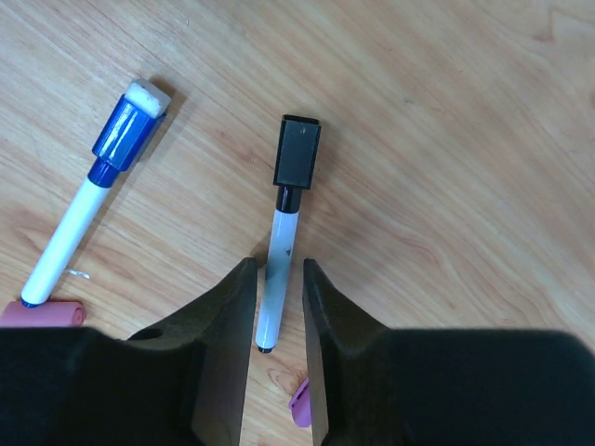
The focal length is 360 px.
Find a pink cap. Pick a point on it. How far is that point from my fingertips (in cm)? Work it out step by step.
Where the fingertips would meet: pixel (279, 268), depth: about 14.9 cm
Pink cap: pixel (300, 401), depth: about 17.8 cm
Forward = object depth - fingertip depth = 17.8 - 14.9 = 2.9 cm
Right of the fingertips: about 0.9 cm
Down from the fingertips: about 7.0 cm
Total distance = sqrt(forward^2 + right^2 + down^2) = sqrt(2.9^2 + 0.9^2 + 7.0^2) = 7.6 cm
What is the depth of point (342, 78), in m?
0.121
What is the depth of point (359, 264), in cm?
15.3
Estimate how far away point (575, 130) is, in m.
0.129
